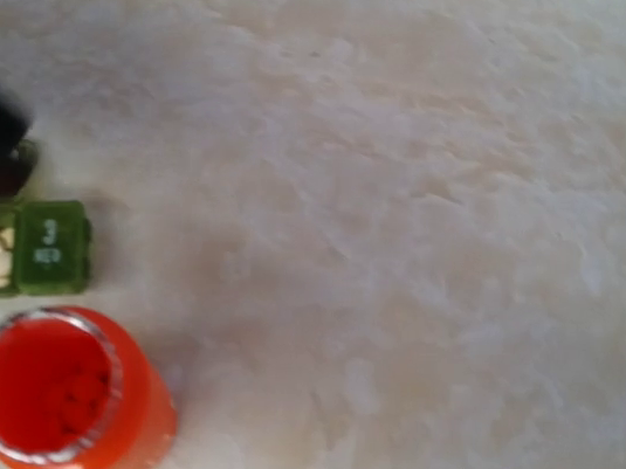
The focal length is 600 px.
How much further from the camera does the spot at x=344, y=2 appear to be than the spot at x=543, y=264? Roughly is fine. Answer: 50 millimetres.
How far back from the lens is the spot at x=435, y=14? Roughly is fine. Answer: 350 millimetres.
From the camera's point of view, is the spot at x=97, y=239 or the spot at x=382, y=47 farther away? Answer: The spot at x=382, y=47.
